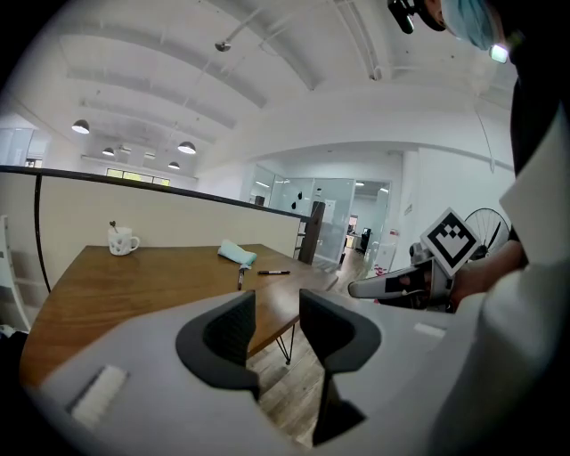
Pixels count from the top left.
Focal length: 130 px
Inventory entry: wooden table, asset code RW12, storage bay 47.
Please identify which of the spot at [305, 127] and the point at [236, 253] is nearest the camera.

That would be the point at [236, 253].

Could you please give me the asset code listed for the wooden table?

RW12

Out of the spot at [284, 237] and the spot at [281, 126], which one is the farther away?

The spot at [281, 126], it's more distant.

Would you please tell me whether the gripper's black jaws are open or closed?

The gripper's black jaws are open, with a gap between them.

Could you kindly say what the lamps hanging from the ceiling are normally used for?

Lighting the room

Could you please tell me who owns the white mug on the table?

Sorry, the photo can't show who owns the mug.

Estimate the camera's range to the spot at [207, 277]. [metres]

Estimated at 0.40 meters.

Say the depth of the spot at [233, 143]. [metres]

Looks like 3.55 meters.

